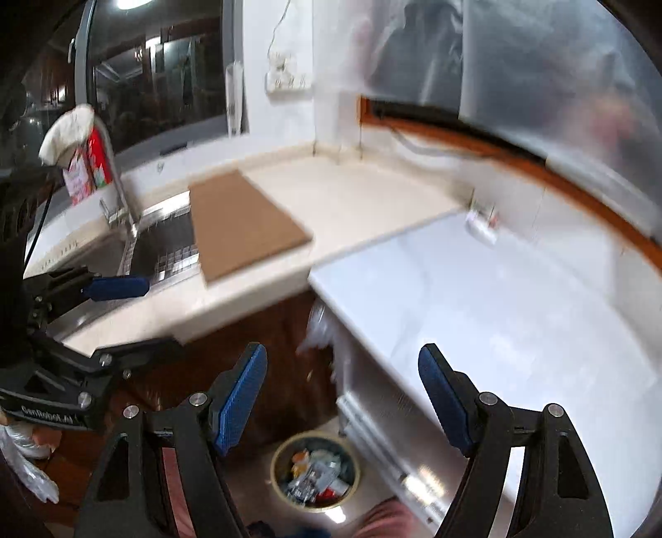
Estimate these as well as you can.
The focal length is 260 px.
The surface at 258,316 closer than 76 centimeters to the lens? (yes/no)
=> Yes
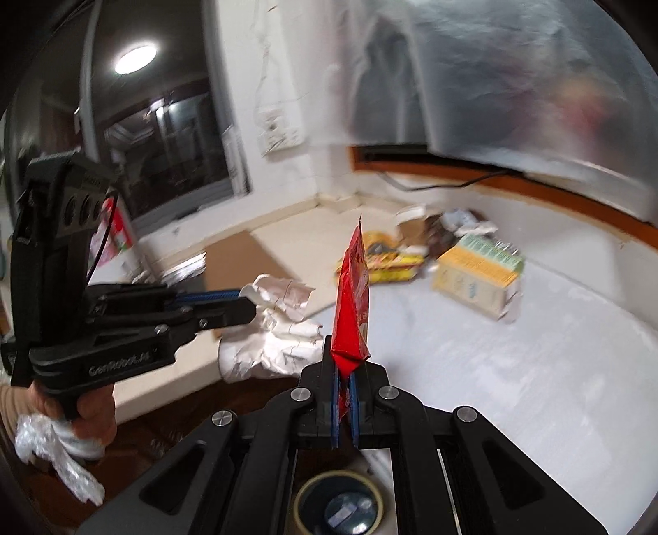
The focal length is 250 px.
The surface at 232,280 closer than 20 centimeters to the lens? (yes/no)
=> No
